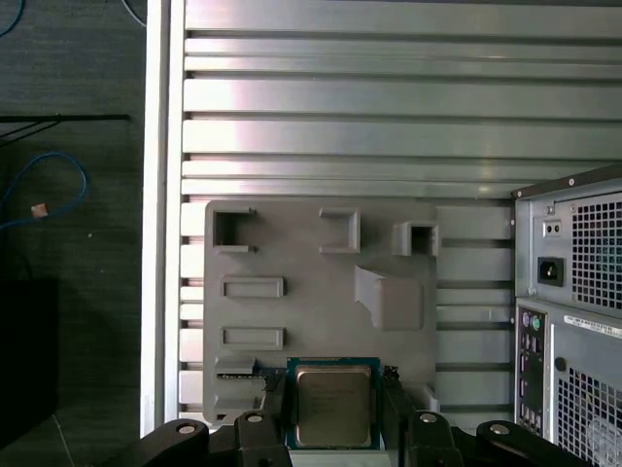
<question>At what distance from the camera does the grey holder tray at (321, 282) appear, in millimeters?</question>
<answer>360 millimeters</answer>
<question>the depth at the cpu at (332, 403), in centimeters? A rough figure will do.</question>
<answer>15 centimeters</answer>
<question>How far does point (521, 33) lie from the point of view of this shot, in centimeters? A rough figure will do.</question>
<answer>37 centimeters</answer>
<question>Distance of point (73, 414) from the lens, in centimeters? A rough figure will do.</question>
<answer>119 centimeters</answer>
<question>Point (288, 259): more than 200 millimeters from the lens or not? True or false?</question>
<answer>true</answer>
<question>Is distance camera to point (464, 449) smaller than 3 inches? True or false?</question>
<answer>false</answer>
